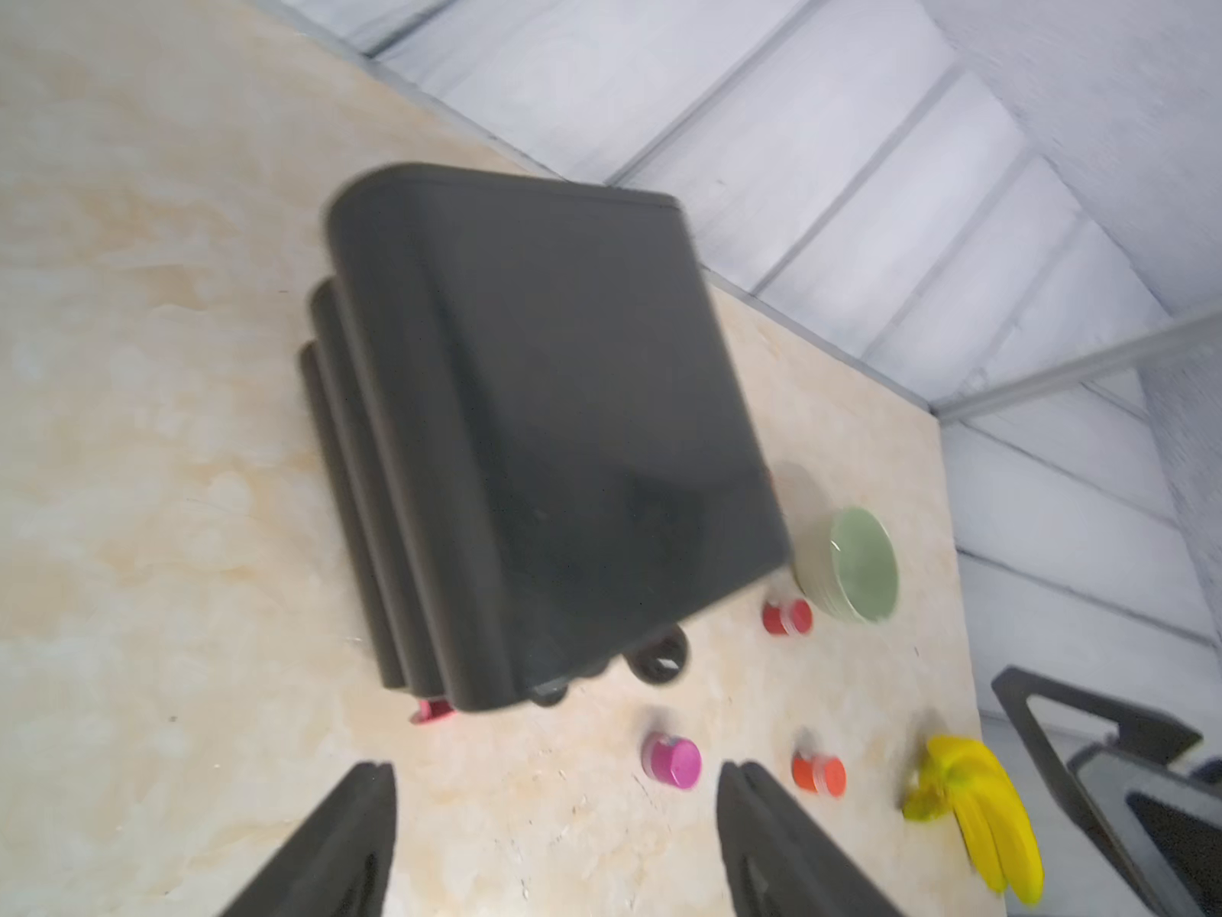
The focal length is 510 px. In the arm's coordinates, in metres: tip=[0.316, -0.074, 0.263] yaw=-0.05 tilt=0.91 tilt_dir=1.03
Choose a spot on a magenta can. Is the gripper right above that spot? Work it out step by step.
Magenta can: at (670, 756)
Going straight down, the gripper lands at: (321, 688)
Offset right in the picture ≈ 0.244 m
Offset up in the picture ≈ -0.050 m
Picture right, in the arm's axes = (cos(yaw), sin(yaw)) = (cos(-0.05), sin(-0.05)) = (0.999, -0.050)
Picture up, in the arm's axes = (-sin(yaw), cos(yaw)) = (0.050, 0.999)
Move = offset right * picture right + offset up * picture up = 0.244 * (0.999, -0.050) + (-0.050) * (0.050, 0.999) = (0.241, -0.062) m
Goal = tip + move = (0.316, -0.074) + (0.241, -0.062) = (0.557, -0.136) m
Length of the move = sqrt(0.241^2 + (-0.062)^2) = 0.249 m
Lined up (within 0.02 m)? 0.249 >= 0.02, so no
